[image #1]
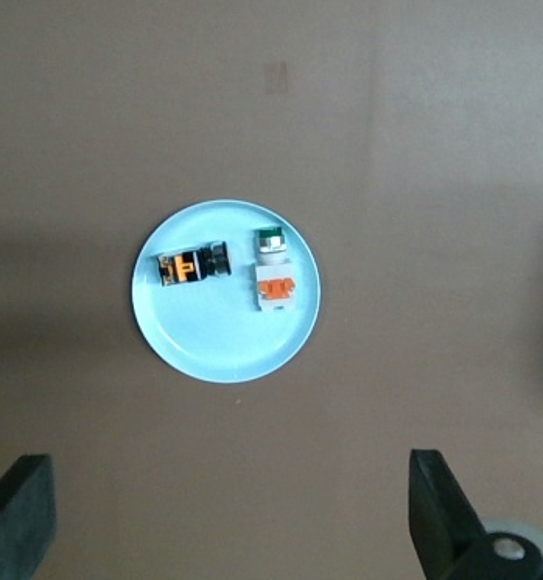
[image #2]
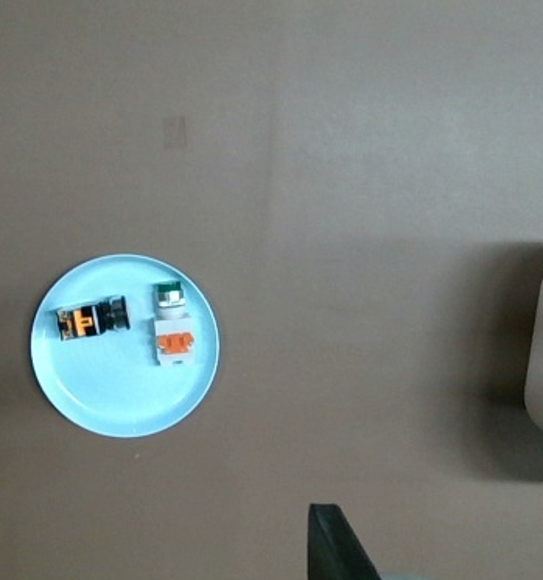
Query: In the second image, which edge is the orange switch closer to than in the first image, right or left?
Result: left
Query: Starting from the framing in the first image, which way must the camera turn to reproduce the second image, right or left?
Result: right
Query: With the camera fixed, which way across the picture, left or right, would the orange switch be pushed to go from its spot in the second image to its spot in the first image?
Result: right
